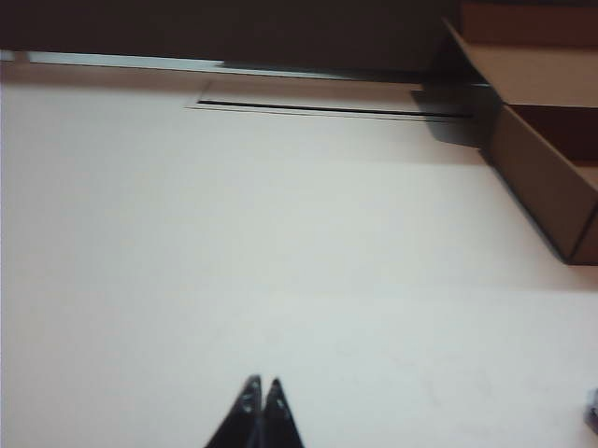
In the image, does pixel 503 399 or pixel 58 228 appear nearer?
pixel 503 399

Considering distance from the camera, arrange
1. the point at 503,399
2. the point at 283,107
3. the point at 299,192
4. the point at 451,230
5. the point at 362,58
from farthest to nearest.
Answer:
the point at 362,58
the point at 283,107
the point at 299,192
the point at 451,230
the point at 503,399

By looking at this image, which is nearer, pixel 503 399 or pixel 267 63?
pixel 503 399

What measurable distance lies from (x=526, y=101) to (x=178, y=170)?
14.69 inches

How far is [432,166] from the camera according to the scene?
1.494ft

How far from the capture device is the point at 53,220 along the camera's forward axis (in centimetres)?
35.2

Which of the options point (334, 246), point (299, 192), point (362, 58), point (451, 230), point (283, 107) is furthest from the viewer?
point (362, 58)

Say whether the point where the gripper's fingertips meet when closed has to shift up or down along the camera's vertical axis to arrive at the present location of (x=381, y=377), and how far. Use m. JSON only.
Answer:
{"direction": "down", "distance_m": 0.049}

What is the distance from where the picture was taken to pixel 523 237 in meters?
0.36

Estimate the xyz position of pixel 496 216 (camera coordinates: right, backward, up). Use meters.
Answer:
(0.171, -0.384, 0.008)

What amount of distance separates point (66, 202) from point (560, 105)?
19.56 inches

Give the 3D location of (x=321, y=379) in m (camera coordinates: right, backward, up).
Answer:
(0.008, -0.240, -0.087)

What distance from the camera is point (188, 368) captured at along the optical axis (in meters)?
0.24

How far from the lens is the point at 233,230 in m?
0.35

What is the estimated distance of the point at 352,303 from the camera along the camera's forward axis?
28.8 cm

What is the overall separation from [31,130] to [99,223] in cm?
22.8

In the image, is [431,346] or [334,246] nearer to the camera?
[431,346]

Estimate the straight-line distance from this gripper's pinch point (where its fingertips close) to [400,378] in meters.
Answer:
0.17

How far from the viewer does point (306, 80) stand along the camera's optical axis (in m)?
0.68

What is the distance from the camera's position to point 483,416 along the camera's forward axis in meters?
0.23

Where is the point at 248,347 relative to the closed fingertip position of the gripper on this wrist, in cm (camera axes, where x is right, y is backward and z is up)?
(-2.6, -16.1, -3.6)

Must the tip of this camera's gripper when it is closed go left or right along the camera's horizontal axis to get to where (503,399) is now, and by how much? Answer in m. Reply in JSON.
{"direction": "right", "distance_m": 0.118}

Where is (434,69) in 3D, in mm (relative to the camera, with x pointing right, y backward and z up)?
(199, -661, 242)

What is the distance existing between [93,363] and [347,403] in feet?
0.47

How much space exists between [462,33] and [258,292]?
0.49 m

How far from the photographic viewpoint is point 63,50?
66.9cm

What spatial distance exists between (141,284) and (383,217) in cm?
20.5
